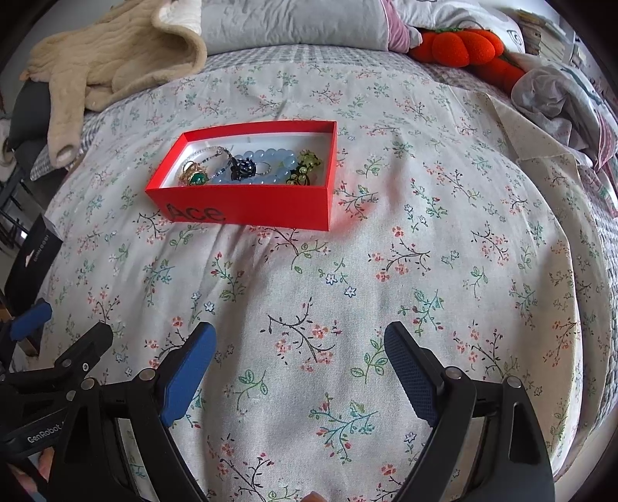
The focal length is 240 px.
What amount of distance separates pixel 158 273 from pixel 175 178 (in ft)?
0.335

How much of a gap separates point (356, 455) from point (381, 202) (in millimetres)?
220

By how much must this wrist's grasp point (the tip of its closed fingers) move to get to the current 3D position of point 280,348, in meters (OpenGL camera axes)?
(-0.016, -0.026, -0.032)

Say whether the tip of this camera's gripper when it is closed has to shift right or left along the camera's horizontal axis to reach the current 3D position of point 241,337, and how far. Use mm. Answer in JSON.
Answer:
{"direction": "left", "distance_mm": 46}

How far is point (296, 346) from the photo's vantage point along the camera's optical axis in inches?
6.38

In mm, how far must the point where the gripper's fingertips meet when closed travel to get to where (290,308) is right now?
49

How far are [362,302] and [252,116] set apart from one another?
0.349 m

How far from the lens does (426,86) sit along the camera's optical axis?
32.6cm

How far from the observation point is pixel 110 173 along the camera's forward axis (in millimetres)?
291

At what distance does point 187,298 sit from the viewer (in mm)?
195

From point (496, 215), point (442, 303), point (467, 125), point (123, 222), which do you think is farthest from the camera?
point (467, 125)

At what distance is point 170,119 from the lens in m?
0.384

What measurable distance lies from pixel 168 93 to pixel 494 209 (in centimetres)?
63.6

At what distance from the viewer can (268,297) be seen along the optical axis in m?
0.180

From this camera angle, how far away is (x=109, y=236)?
22.5cm

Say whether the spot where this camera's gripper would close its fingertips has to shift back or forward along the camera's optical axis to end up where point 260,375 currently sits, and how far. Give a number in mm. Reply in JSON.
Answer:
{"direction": "forward", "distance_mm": 20}

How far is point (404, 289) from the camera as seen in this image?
18.1 centimetres

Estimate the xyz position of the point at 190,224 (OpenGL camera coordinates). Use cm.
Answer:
(-12.1, 3.9, -23.5)

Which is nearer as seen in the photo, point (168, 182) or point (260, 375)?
point (260, 375)

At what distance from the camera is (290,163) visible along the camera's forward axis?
18.9cm

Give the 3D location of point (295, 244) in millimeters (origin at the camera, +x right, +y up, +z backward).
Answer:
(-6, 14, -203)

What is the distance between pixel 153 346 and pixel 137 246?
0.119 meters

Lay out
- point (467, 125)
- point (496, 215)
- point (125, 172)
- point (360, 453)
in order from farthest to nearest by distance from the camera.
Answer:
1. point (467, 125)
2. point (125, 172)
3. point (496, 215)
4. point (360, 453)

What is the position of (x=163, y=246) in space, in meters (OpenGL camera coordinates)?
(-0.147, 0.015, -0.223)

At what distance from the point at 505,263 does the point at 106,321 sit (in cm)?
42.0

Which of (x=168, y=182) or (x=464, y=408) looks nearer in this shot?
(x=464, y=408)
